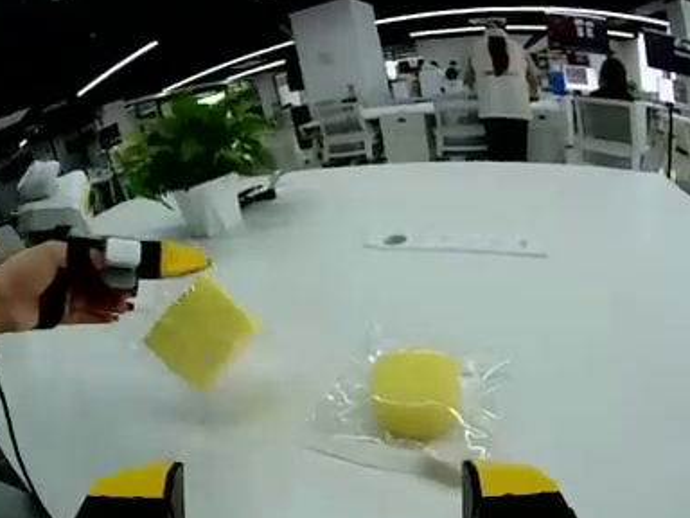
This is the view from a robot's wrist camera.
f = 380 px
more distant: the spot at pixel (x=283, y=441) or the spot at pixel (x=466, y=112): the spot at pixel (x=466, y=112)
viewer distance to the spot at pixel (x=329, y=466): 10 inches
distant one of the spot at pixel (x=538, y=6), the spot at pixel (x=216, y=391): the spot at pixel (x=538, y=6)
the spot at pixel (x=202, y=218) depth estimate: 32 inches
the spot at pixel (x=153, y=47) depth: 173 inches
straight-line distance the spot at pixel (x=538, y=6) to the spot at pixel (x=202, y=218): 250 inches
